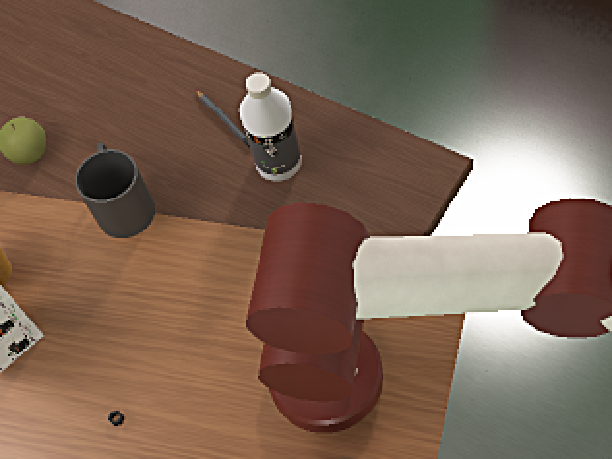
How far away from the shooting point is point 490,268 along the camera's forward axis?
1.012 meters

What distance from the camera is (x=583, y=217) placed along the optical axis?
1054 millimetres

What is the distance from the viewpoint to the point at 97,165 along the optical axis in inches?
53.00

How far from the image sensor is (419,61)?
2.547 meters

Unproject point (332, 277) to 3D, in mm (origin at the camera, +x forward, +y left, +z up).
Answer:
(950, -25, -45)

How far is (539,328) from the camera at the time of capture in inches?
42.87

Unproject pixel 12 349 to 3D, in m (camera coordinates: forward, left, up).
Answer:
(1.275, 0.365, -0.150)

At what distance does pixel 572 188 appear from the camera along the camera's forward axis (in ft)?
7.560

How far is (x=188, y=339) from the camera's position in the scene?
1.275m

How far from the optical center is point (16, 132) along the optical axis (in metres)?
1.408

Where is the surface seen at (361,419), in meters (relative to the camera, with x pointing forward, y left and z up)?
(1.183, -0.065, -0.222)

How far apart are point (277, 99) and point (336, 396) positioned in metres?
0.389

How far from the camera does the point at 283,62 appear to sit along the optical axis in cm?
259.9
